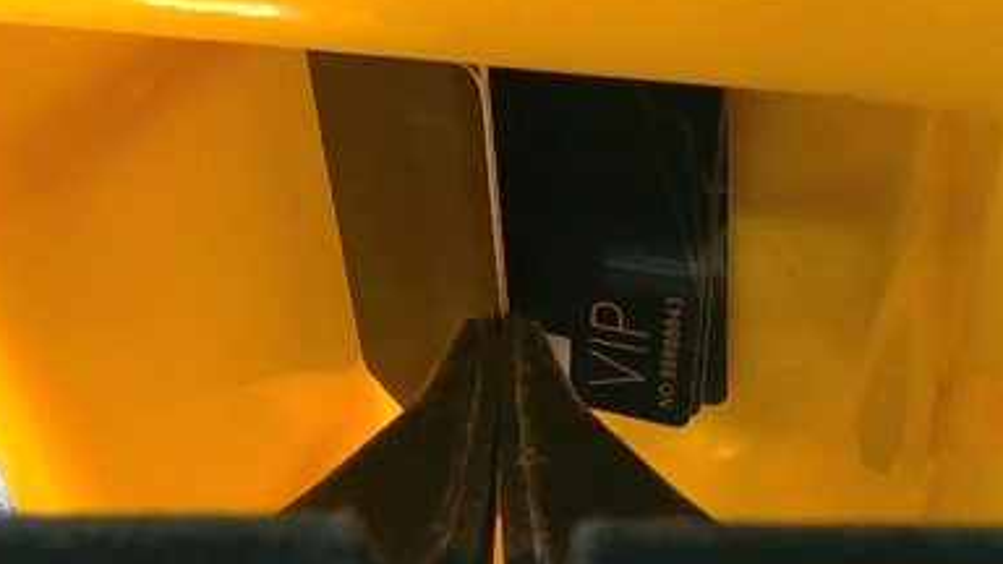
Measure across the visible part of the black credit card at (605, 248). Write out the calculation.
Physical span ≈ 3.4 cm
Edge pixels: (505, 248), (727, 248)
Span in pixels = 727 − 505 = 222 px
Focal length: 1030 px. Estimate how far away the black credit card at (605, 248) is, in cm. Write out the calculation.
Depth = focal length × physical span ÷ span in pixels = 1030 × 3.4 ÷ 222 = 15.8 cm
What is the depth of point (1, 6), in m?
0.092
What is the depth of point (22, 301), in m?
0.125
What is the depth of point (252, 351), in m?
0.167
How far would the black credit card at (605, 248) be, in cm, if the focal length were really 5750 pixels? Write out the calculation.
Depth = focal length × physical span ÷ span in pixels = 5750 × 3.4 ÷ 222 = 88.1 cm
